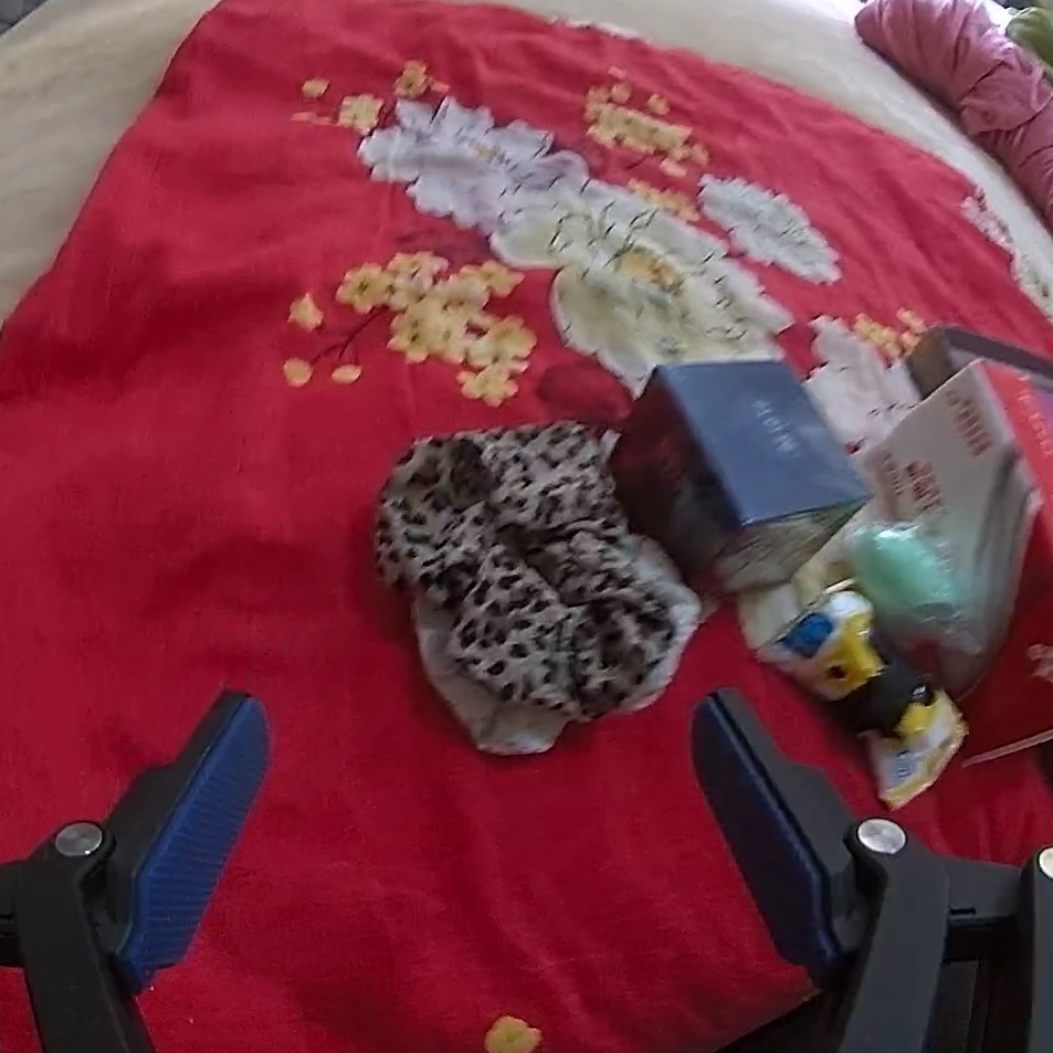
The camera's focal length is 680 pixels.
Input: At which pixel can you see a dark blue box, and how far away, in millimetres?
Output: (x=747, y=460), 229 mm
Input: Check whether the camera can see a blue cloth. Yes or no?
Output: no
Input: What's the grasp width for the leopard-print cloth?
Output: 82 mm
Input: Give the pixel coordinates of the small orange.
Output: I can't find the small orange in this picture.
